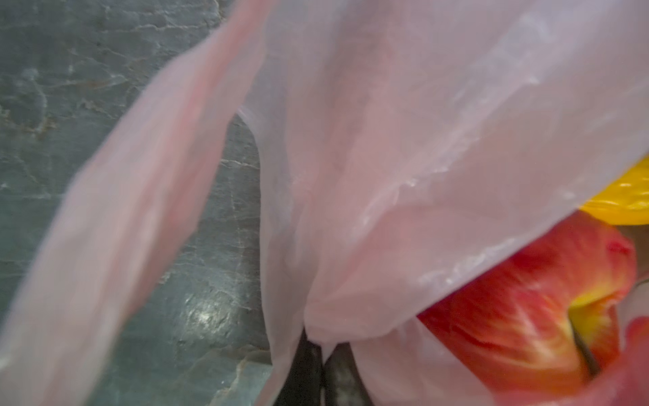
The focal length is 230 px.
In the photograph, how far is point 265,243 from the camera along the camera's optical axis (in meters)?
0.111

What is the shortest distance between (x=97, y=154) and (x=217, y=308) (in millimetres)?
84

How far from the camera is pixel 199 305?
0.105 m

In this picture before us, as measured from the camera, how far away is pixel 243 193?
11.0 cm

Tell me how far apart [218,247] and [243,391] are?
64 mm

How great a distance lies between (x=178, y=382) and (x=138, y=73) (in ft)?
0.438

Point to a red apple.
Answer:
(526, 316)

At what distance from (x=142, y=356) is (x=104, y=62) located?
0.412 feet

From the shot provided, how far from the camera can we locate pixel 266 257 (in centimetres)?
11.1

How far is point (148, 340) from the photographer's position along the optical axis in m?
0.101

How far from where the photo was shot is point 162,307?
0.102 meters

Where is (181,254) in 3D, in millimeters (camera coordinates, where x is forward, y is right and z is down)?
(105, -66, 26)

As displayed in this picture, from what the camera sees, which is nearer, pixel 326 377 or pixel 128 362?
pixel 326 377

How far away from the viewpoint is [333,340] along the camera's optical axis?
7.2cm

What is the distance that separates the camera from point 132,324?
10.0 cm

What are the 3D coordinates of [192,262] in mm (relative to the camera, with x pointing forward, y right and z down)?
(105, -61, 30)

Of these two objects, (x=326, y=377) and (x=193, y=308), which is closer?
(x=326, y=377)
